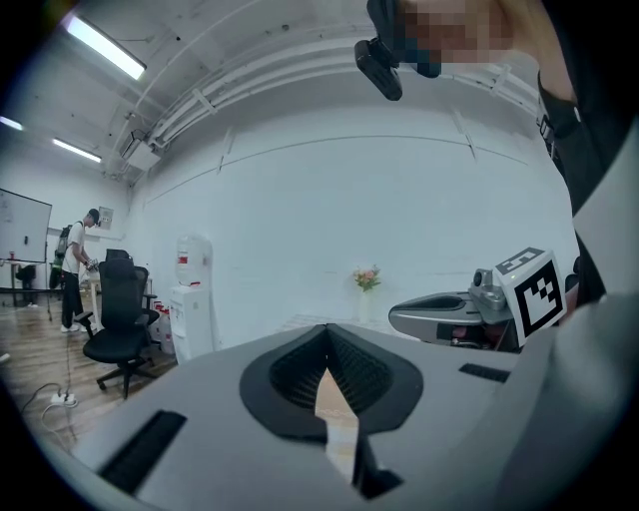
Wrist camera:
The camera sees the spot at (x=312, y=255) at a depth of 1040 mm.
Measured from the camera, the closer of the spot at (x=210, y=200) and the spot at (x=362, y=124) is the spot at (x=362, y=124).
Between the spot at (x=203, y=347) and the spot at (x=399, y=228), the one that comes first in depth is the spot at (x=399, y=228).
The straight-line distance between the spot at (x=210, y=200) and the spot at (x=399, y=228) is 1784 mm.
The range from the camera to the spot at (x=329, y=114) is 1094 mm.
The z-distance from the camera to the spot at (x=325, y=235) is 1024 mm.
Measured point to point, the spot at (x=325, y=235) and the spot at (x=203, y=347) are 1549 mm apart.
